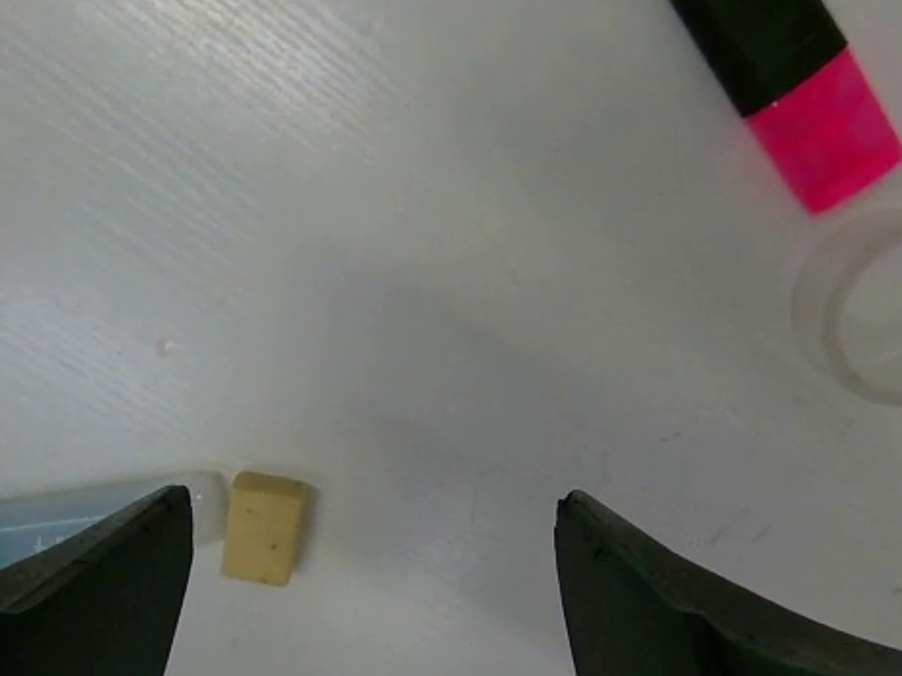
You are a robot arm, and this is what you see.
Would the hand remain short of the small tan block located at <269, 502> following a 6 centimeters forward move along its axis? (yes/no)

No

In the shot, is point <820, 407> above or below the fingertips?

Point <820, 407> appears above the fingertips in the shot.

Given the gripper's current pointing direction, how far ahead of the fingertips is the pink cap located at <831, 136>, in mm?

Around 91 millimeters to go.

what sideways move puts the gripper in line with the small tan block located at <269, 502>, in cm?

3.4 centimeters left to line up with the small tan block located at <269, 502>.

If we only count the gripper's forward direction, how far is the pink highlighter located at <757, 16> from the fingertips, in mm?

106 millimeters more.

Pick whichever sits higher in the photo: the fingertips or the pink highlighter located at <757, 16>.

In the photo, the pink highlighter located at <757, 16> appears higher than the fingertips.

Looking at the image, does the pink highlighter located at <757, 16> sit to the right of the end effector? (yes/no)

Yes

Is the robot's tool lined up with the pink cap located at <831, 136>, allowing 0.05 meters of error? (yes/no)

No

